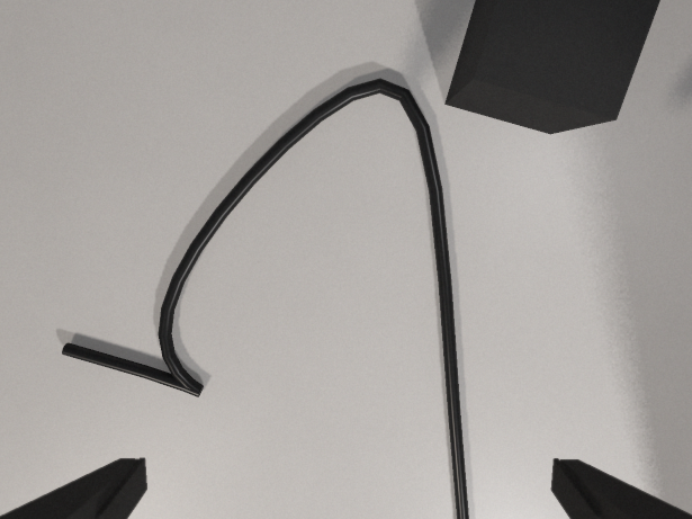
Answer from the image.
Quick one: depth of the block at pixel (551, 57)?
=> 11.2 cm
Taking depth into account, what's the distance between the block at pixel (551, 57) and point (192, 141)?
=> 11.1 cm
Can you tell how far point (138, 167) is from the camera?
=> 16.2 cm
How far does point (454, 227) lie from the point of view of this shot?
=> 16.1 cm
What's the range from the camera to point (192, 141)?
=> 16.0 cm
